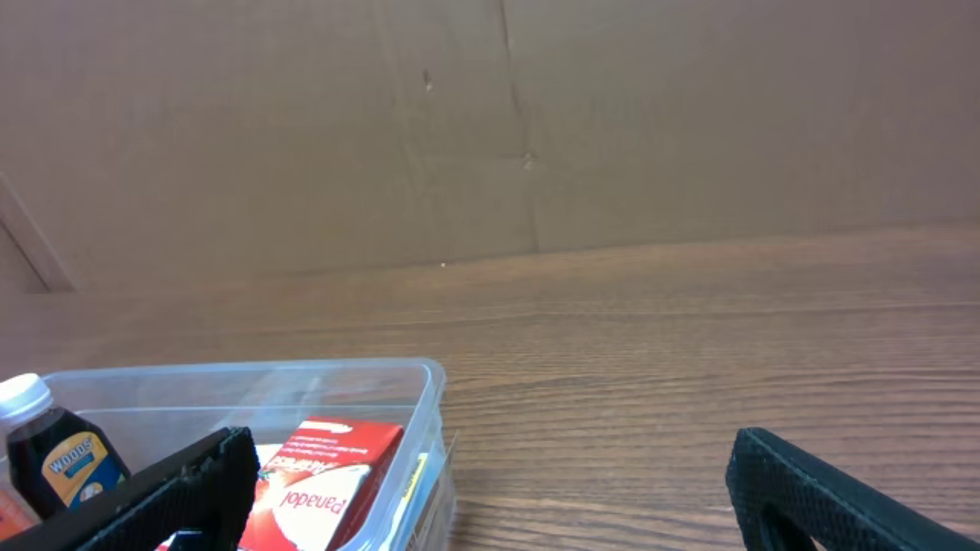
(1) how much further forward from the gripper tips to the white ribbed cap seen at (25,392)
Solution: About 18.2 centimetres along the axis.
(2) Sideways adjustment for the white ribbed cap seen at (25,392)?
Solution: For the white ribbed cap seen at (25,392): 29.6 centimetres to the left.
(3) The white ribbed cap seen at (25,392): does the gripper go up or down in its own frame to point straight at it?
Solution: For pointing at the white ribbed cap seen at (25,392), the required vertical shift in the gripper's own frame is down.
